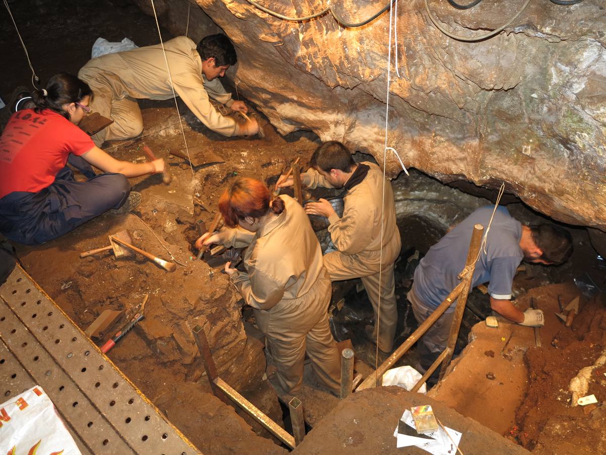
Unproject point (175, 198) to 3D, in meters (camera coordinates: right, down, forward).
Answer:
(-1.22, -0.28, 4.39)

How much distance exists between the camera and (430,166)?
454cm

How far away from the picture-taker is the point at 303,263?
139 inches

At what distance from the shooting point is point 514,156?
3869mm

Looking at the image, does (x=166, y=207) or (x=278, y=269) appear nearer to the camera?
(x=278, y=269)

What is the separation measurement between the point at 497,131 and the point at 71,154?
12.4 feet

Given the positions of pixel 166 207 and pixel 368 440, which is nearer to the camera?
pixel 368 440

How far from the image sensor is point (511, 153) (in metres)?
3.88

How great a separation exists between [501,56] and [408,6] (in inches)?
30.7

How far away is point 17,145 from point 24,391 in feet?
7.70

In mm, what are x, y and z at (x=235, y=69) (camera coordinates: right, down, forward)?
(-793, -1849, 5344)

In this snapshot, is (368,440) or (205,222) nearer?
(368,440)

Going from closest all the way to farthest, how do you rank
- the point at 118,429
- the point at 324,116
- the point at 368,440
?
the point at 118,429, the point at 368,440, the point at 324,116

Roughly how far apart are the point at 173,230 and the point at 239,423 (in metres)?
1.90

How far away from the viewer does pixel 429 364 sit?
4.75 meters

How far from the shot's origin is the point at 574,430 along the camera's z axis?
295 centimetres

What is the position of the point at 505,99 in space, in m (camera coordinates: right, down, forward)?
(1.59, -1.00, 3.60)

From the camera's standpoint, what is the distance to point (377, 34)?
3.69 metres

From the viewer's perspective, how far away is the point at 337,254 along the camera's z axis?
4688mm

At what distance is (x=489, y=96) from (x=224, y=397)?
3.25m

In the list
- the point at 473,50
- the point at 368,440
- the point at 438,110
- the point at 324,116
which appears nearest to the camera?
the point at 368,440

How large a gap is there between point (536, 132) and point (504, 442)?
2.41m

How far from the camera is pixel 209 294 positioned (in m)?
3.60
